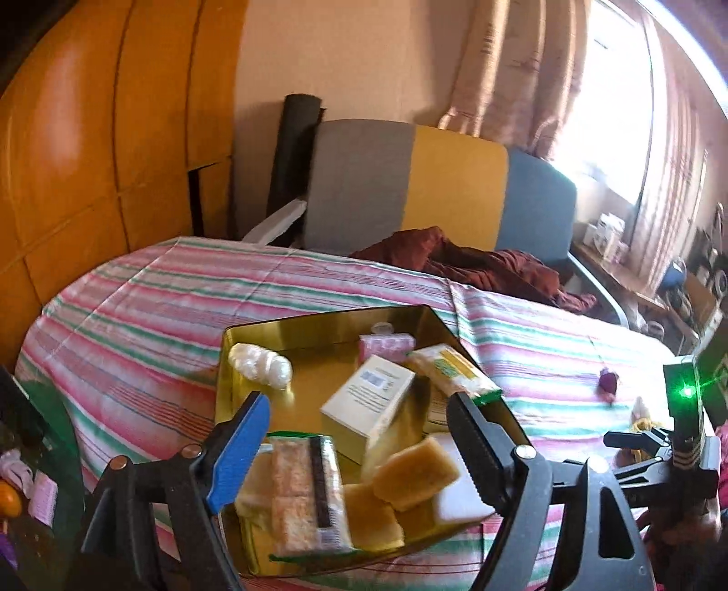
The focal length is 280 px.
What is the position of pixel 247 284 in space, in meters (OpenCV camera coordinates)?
(-0.202, -0.062, 0.482)

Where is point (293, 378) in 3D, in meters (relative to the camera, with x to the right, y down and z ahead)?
(-0.077, 0.073, 0.325)

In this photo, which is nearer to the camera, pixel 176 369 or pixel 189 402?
pixel 189 402

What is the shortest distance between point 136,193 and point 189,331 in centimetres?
68.2

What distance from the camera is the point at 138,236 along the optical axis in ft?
2.288

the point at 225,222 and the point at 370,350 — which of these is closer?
the point at 370,350

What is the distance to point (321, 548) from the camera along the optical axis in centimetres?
13.1

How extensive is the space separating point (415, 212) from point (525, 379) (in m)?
0.781

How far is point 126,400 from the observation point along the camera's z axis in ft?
0.830

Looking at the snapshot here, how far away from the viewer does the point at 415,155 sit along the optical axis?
0.891 meters

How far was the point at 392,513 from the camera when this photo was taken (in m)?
0.173

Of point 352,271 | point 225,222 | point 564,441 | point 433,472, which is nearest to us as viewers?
point 433,472

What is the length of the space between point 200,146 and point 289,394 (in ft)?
3.772

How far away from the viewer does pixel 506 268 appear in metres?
0.625

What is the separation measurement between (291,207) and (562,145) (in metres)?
1.324

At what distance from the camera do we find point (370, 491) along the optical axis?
0.612 feet

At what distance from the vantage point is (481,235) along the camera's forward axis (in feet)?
3.150

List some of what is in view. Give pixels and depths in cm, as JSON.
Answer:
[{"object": "green-edged yellow packet", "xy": [451, 368], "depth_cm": 28.2}, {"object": "cream carton", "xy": [369, 400], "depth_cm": 24.5}, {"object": "pink pack", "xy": [387, 348], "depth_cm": 33.4}, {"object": "gold box", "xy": [307, 371], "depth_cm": 33.7}]
